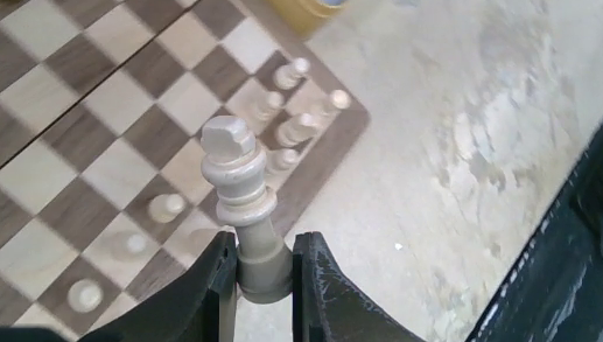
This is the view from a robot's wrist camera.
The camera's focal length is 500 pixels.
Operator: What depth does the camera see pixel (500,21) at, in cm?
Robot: 51.9 cm
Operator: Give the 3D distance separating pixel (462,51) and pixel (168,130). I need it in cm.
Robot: 31.0 cm
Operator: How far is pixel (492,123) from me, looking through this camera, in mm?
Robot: 478 mm
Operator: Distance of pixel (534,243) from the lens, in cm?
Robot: 46.5 cm
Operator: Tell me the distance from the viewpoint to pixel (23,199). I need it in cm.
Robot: 25.5 cm
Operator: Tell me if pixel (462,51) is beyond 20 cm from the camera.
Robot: Yes
